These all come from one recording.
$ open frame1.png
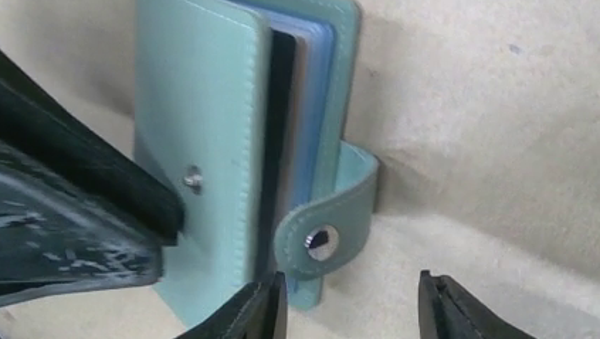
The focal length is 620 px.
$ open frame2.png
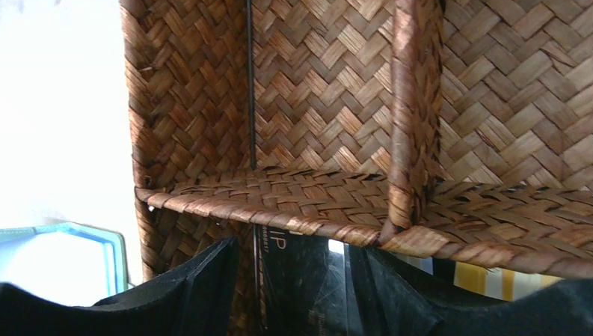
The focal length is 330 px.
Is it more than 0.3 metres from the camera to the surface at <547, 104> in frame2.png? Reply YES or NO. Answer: NO
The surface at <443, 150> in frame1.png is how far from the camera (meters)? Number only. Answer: 0.171
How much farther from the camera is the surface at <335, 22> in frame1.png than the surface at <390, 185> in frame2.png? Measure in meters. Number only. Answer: 0.102
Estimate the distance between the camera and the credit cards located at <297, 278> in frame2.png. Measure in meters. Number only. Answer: 0.180
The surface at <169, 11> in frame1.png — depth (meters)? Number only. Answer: 0.176
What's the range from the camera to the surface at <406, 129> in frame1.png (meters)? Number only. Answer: 0.176
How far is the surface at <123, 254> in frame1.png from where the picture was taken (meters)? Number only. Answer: 0.166
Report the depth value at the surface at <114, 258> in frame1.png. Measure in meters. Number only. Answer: 0.166
